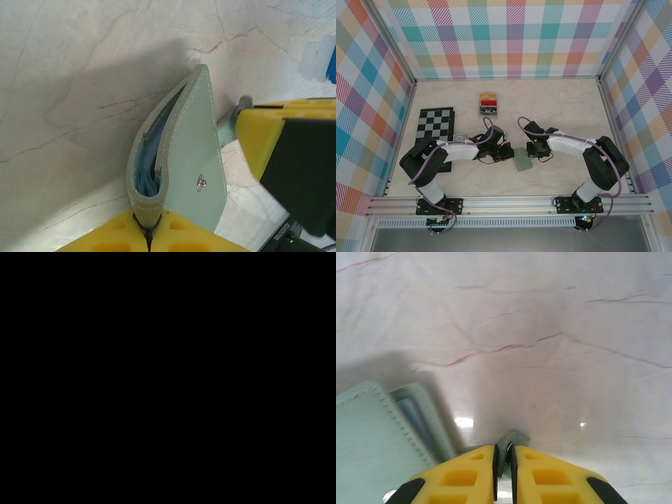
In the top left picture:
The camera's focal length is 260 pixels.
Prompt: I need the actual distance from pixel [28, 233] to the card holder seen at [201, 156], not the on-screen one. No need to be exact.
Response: Roughly 80 mm

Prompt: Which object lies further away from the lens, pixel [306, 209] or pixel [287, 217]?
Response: Pixel [287, 217]

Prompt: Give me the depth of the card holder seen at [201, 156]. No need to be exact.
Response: Roughly 127 mm

